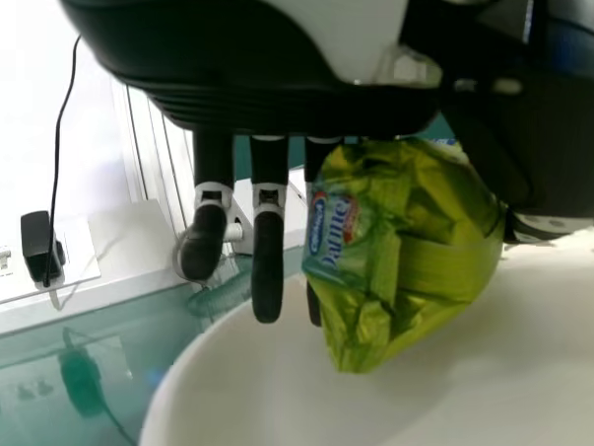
Between the surface at (183, 165) and the surface at (54, 312), what's closest to the camera?
(a) the surface at (54, 312) (b) the surface at (183, 165)

(a) the surface at (54, 312)

Guess how far the surface at (152, 200) is from the lens.
(a) 379 mm (b) 184 mm (c) 89 mm

(a) 379 mm

How far off is the surface at (40, 100) from whoever took this picture?
(a) 72 mm (b) 345 mm (c) 158 mm

(b) 345 mm

depth check: the surface at (27, 65) beyond the surface at (32, 284)?
(a) Yes (b) No

(a) Yes

